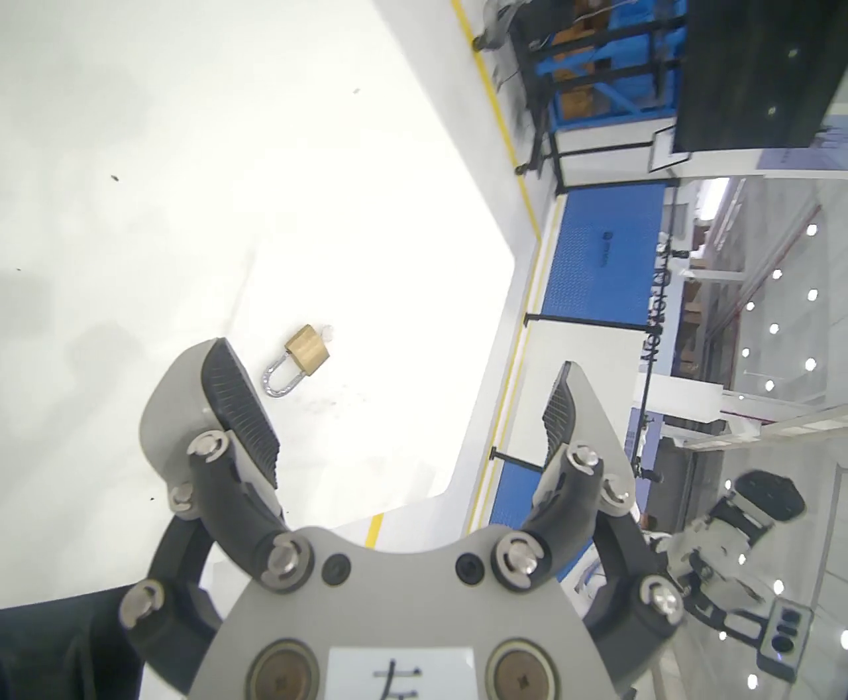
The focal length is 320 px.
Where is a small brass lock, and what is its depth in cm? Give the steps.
Location: (307, 349)
Opposite edges: (265, 392), (330, 327)
Apparent size = sqrt((330 - 265)^2 + (392 - 327)^2) = 92 px
True size ≈ 9.8 cm
Depth = focal length * true size / apparent size = 320 * 9.8 / 92 = 34.1 cm
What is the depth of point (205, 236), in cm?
24.0
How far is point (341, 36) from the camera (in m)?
0.30
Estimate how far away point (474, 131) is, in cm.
192.4
